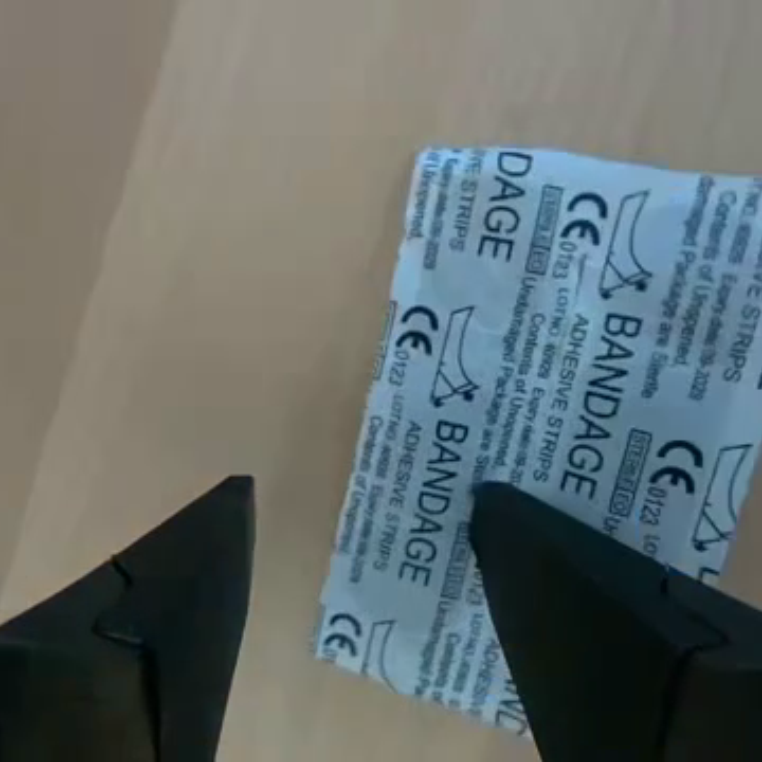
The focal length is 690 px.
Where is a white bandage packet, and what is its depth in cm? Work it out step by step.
Location: (583, 432)
Opposite edges: (371, 391), (751, 474)
Span in pixels = √((751 - 371)² + (474 - 391)²) = 389 px
Real span ≈ 5.5 cm
Depth = focal length × real span / span in pixels = 690 × 5.5 / 389 = 9.8 cm
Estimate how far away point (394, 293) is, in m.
0.10
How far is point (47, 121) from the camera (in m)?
0.12
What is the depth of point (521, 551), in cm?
8.9
